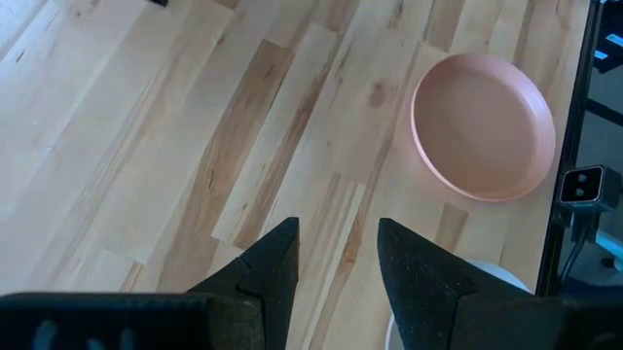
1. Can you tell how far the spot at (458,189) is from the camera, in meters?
0.35 meters
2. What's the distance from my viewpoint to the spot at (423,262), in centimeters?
7 centimeters
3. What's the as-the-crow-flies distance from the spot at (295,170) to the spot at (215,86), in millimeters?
130 millimeters
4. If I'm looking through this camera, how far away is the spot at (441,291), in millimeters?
65 millimeters
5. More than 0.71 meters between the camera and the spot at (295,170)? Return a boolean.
false
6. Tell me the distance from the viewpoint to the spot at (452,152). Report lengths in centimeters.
38 centimeters
